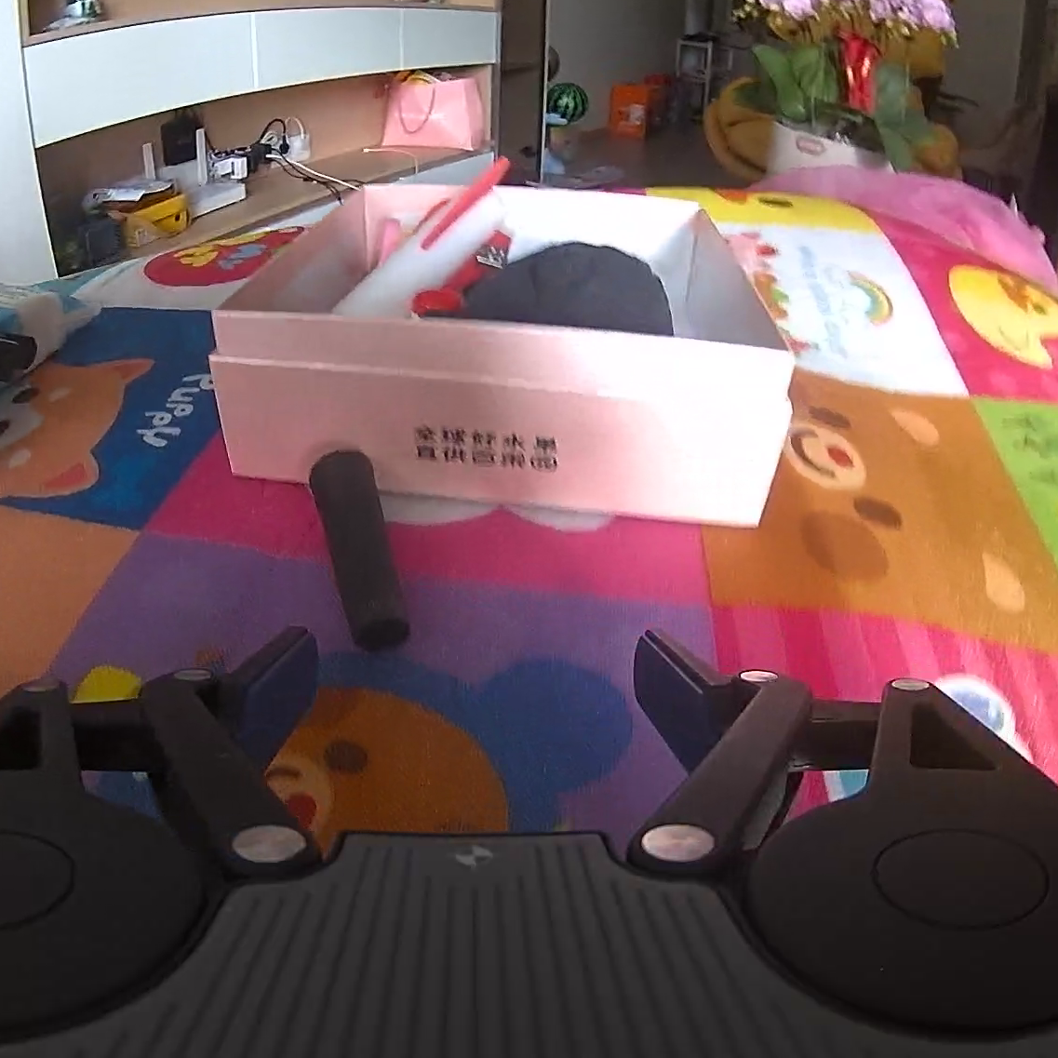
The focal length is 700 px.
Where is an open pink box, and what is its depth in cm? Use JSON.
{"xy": [502, 417], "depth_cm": 22.5}
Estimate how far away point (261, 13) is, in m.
1.248
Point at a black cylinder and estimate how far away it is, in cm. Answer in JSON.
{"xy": [362, 552], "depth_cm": 20.5}
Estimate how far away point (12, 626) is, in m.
0.191
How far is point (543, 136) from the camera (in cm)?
250.0
